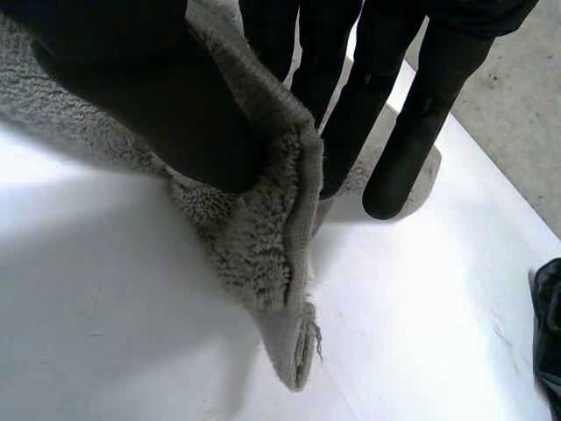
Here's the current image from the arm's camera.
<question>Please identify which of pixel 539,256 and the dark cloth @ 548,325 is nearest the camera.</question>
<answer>The dark cloth @ 548,325.</answer>
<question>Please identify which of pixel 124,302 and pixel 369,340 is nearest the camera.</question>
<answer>Pixel 124,302.</answer>
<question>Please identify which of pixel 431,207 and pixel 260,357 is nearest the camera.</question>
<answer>Pixel 260,357.</answer>
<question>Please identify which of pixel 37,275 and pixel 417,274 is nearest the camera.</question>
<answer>Pixel 37,275.</answer>
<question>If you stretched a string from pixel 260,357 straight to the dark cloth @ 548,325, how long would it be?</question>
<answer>26.0 centimeters.</answer>
